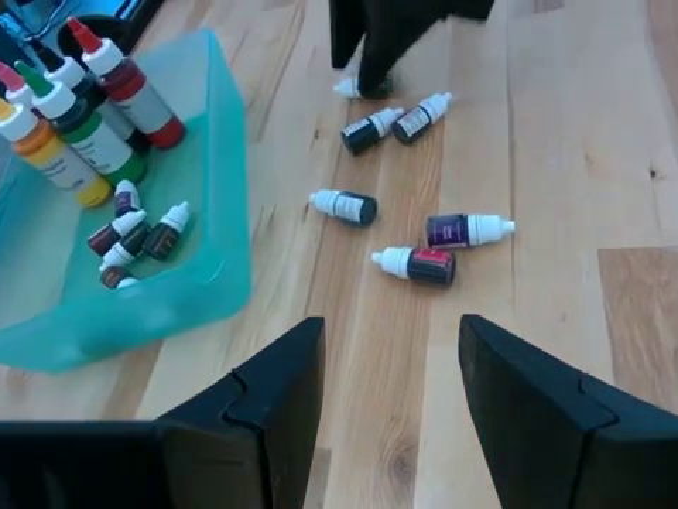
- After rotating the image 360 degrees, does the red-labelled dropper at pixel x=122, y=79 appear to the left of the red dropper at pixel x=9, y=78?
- no
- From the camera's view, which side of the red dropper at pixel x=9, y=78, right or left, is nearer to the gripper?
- right
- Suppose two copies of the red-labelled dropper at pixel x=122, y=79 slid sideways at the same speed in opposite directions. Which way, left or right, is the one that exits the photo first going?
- left
